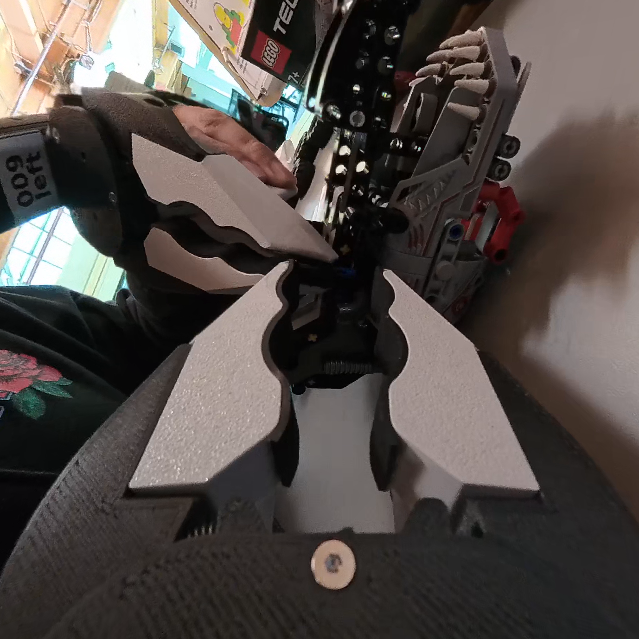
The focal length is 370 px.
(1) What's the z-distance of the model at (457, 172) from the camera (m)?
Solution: 0.127
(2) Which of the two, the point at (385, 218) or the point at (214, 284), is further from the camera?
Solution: point at (214, 284)
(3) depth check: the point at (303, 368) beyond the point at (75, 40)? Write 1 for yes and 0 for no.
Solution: 0
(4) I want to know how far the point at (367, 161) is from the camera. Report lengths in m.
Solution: 0.131
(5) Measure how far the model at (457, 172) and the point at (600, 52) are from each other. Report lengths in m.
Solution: 0.093
